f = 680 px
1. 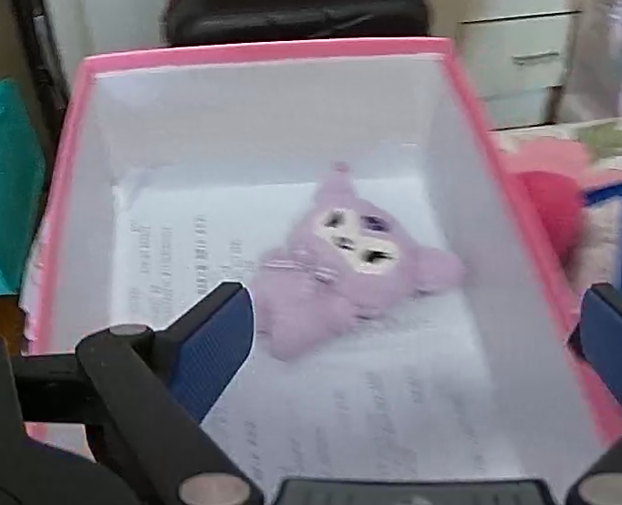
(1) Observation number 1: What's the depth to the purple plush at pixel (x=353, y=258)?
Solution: 14.0 inches.
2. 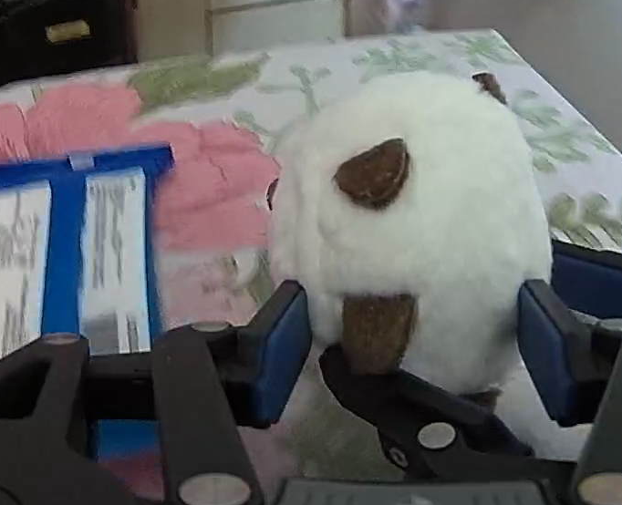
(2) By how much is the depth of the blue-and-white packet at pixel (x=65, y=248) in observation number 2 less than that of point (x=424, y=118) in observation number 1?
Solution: 6.9 inches.
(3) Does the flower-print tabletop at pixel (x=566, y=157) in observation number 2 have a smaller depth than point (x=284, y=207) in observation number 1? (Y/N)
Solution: Y.
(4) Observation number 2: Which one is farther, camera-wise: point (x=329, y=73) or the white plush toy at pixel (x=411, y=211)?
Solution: Point (x=329, y=73).
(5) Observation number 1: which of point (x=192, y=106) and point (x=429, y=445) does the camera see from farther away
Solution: Point (x=192, y=106).
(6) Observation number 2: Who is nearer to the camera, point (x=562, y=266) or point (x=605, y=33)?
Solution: Point (x=562, y=266).
